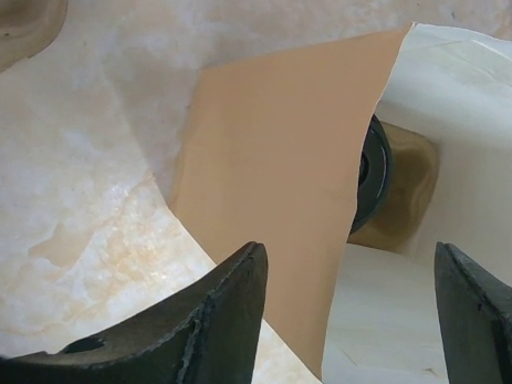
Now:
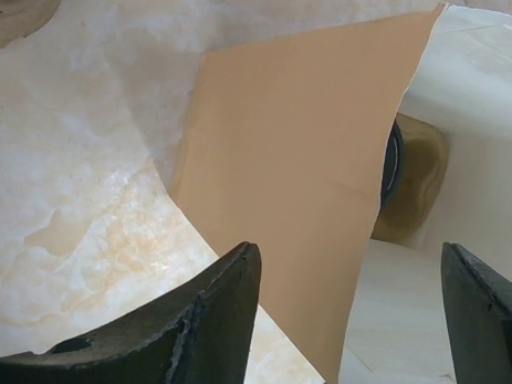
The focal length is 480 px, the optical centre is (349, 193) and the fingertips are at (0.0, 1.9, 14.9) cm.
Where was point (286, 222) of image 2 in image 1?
[276, 227]
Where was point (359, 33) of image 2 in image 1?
[341, 50]
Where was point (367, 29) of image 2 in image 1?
[346, 46]
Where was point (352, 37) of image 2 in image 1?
[334, 53]
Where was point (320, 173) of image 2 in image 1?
[306, 179]
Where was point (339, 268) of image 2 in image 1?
[322, 266]
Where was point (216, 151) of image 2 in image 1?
[212, 162]
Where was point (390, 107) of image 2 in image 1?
[365, 117]
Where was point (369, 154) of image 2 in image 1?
[347, 160]
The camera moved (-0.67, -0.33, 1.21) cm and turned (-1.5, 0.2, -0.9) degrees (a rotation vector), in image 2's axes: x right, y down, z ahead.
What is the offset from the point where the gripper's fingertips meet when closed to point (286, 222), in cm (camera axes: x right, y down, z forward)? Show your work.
Match in image 1: (276, 227)
Lens distortion: small
Without the rotation = (276, 227) rotated by (1.5, -0.2, 0.9) degrees = (274, 213)
Parallax in x = 274 − 286 = -12 px
Pixels from centre = 274 − 349 = -75 px
Depth = (focal length × move right − pixels from centre × move ahead) / parallax = (480 × (-0.67) − (-75) × 1.21) / (-12) = (-321.6 − (-90.75)) / (-12) = -230.85 / (-12) = 19.2 cm
Right of the camera = (x − centre x) × depth / focal length = (286 − 349) × 19.2 / 480 = -2.5 cm
Down from the camera = (y − centre y) × depth / focal length = (222 − 193) × 19.2 / 480 = 1.2 cm
From the fingertips = (right, down, depth) − fingertips = (-2.5, 1.2, 19.2) − (0.0, 1.9, 14.9) = (-2.5, -0.7, 4.3) cm
Would closing now pinch that exact spot? no
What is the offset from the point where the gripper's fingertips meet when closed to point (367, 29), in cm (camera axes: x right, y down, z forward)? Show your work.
Match in image 1: (346, 46)
Lens distortion: small
Without the rotation = (346, 46) rotated by (1.5, -0.2, 0.9) degrees = (347, 32)
Parallax in x = 347 − 367 = -20 px
Pixels from centre = 347 − 349 = -2 px
Depth = (focal length × move right − pixels from centre × move ahead) / parallax = (480 × (-0.67) − (-2) × 1.21) / (-20) = (-321.6 − (-2.42)) / (-20) = -319.18 / (-20) = 16.0 cm
Right of the camera = (x − centre x) × depth / focal length = (367 − 349) × 16.0 / 480 = 0.6 cm
Down from the camera = (y − centre y) × depth / focal length = (29 − 193) × 16.0 / 480 = -5.5 cm
From the fingertips = (right, down, depth) − fingertips = (0.6, -5.5, 16.0) − (0.0, 1.9, 14.9) = (0.6, -7.4, 1.1) cm
Would closing now pinch that exact spot? no
